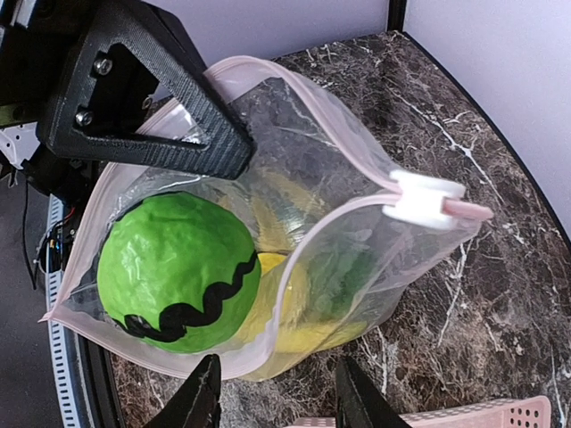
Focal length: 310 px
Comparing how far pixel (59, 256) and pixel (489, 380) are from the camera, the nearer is pixel (489, 380).
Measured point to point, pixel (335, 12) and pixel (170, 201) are 25 inches apart.
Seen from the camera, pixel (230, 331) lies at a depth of 5 inches.
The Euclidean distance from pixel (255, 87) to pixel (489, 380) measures 16 inches.
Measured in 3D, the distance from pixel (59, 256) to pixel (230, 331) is 19 inches.
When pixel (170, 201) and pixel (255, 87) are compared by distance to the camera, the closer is pixel (255, 87).
